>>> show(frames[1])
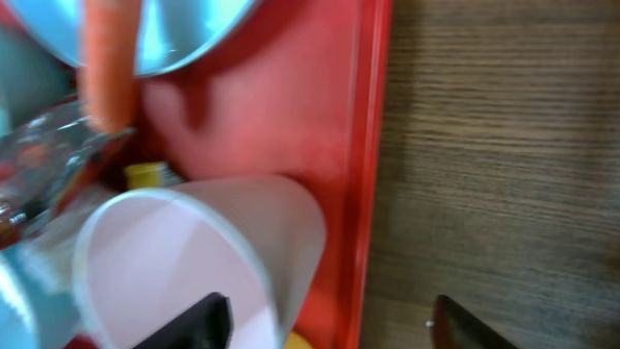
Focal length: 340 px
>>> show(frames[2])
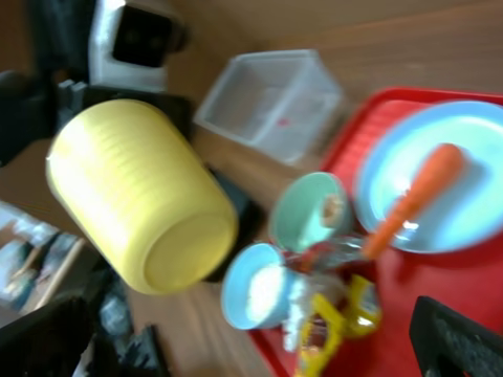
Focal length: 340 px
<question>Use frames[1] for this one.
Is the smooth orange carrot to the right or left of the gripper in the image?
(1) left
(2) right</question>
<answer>1</answer>
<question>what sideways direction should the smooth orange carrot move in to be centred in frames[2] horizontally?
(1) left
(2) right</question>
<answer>1</answer>
